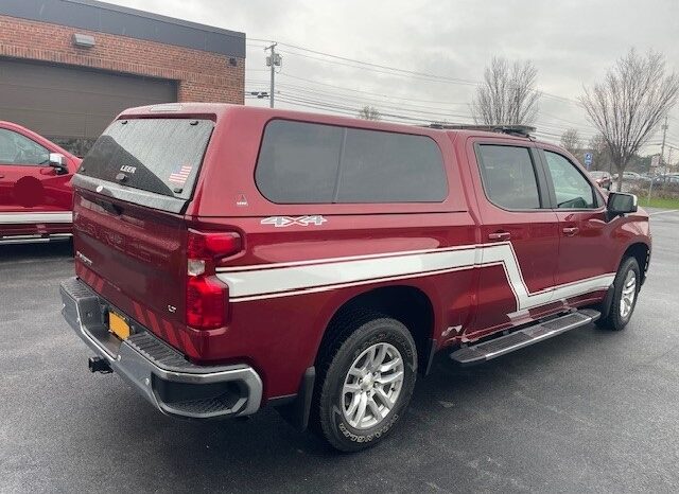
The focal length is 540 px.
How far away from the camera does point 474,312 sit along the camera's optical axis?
11.8 feet

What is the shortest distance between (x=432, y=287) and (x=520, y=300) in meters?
1.07

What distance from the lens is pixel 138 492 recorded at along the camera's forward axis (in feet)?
8.68

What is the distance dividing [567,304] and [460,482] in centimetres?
232

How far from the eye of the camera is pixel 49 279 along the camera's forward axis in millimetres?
6477

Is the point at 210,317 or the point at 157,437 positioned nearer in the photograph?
the point at 210,317

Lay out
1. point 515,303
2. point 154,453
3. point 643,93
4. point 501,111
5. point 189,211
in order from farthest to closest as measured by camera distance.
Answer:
point 501,111
point 643,93
point 515,303
point 154,453
point 189,211

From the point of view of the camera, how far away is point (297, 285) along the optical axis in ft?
8.48

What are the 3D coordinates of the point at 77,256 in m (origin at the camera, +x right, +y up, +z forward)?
(-1.72, -0.06, 3.55)

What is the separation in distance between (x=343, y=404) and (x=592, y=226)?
2.87 metres

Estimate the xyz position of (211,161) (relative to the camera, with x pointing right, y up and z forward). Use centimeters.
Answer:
(-57, 38, 242)

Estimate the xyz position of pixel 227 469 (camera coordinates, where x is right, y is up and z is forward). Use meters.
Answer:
(-0.60, -1.18, 2.88)

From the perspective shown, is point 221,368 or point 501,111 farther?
point 501,111

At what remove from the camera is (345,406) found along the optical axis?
3.03 meters

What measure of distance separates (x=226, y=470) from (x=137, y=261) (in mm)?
1198

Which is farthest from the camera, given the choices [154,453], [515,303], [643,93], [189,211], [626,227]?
[643,93]

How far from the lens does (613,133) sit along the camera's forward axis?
25.0 metres

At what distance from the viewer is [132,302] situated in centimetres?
285

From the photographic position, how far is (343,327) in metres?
2.95

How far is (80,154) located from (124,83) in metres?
2.17

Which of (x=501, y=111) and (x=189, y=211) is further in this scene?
(x=501, y=111)

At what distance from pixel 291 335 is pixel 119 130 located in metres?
1.76

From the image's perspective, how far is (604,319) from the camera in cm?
540
